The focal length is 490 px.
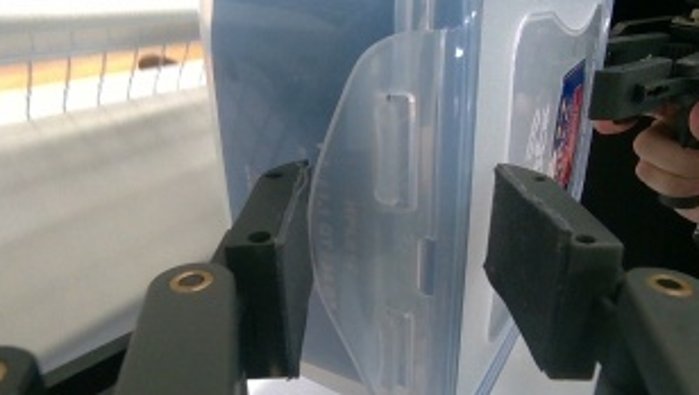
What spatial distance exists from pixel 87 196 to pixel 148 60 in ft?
0.586

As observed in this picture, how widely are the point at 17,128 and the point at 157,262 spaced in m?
0.131

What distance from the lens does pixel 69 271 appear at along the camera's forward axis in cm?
28.1

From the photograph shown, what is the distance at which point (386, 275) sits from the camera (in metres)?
0.136

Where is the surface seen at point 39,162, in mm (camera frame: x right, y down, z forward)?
(-197, -22, 321)

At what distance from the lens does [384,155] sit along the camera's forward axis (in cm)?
12.0

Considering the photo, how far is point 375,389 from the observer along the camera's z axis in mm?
158

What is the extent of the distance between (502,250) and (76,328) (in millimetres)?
241

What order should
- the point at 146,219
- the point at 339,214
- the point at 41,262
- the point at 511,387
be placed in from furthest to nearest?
1. the point at 511,387
2. the point at 146,219
3. the point at 41,262
4. the point at 339,214

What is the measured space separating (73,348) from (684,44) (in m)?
0.372

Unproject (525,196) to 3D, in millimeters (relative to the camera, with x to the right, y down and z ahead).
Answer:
(35, 0, 97)

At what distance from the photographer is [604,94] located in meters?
0.218

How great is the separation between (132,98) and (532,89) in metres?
0.329

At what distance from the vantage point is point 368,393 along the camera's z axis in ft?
0.529

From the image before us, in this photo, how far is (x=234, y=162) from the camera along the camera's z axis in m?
0.168

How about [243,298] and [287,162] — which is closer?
[243,298]

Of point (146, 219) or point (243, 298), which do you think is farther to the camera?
point (146, 219)

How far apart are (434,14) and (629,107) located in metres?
0.164

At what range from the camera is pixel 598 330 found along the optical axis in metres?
0.080

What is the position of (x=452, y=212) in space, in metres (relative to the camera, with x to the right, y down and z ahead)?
(0.025, 0.004, 0.117)

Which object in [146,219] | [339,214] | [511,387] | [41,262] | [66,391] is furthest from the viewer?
[511,387]

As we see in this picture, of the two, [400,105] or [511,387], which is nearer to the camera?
[400,105]

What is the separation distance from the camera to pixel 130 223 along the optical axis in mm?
320
